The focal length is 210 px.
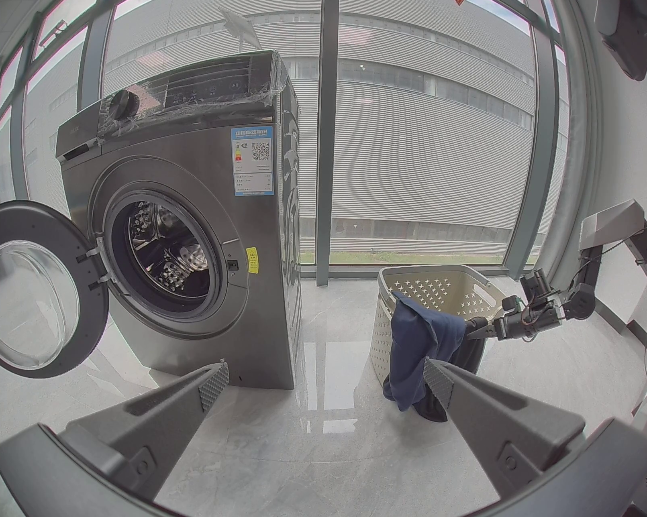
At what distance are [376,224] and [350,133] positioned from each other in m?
0.53

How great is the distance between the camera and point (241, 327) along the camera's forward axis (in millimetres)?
461

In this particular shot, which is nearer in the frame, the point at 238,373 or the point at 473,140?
the point at 238,373

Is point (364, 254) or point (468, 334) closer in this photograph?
point (468, 334)

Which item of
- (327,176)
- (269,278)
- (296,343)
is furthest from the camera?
(327,176)

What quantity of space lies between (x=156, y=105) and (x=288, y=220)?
333 mm

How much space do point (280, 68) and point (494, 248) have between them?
1765 mm

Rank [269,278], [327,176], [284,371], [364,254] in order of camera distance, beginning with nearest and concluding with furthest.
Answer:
1. [269,278]
2. [284,371]
3. [327,176]
4. [364,254]

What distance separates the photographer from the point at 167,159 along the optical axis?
0.29 metres

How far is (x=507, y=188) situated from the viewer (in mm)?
1115

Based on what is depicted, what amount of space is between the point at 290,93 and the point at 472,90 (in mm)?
1233

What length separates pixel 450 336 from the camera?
400mm

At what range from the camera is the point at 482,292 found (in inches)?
23.50

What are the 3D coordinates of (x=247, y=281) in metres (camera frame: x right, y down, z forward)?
(-0.153, 0.047, 0.406)

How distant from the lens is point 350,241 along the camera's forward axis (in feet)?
4.09

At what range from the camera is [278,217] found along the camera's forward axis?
0.35 metres

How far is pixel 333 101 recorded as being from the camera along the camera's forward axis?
77.1cm

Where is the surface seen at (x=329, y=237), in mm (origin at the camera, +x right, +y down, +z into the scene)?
(28, -105, 1057)

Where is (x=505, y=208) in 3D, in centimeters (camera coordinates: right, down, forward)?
(130.3, -35.9, 118.0)

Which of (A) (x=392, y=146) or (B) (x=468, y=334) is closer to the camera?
(B) (x=468, y=334)

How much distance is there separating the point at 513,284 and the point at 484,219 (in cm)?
55.9

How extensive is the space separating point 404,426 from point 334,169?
1135 mm

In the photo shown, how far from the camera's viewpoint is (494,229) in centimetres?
125.1
